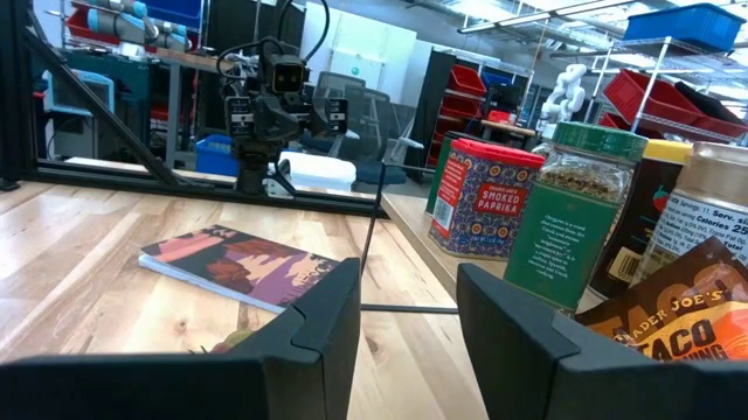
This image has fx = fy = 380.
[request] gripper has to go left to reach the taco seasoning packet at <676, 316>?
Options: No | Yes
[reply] No
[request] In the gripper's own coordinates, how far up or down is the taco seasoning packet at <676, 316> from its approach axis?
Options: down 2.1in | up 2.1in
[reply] down 2.1in
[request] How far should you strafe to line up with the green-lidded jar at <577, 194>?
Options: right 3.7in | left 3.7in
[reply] right 3.7in
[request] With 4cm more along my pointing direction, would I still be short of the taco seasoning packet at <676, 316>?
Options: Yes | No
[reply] Yes
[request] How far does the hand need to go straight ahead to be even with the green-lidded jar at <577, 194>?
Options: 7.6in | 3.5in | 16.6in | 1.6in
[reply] 3.5in
